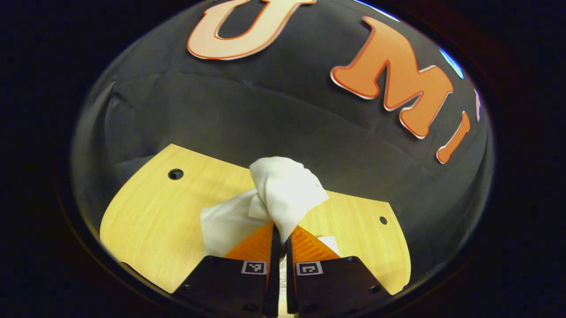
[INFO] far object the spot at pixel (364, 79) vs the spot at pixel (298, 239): The spot at pixel (364, 79).
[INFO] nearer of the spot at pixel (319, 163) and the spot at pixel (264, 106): The spot at pixel (264, 106).
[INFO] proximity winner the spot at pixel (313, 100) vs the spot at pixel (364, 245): The spot at pixel (313, 100).
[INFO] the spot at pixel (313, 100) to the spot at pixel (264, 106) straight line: 120 millimeters.
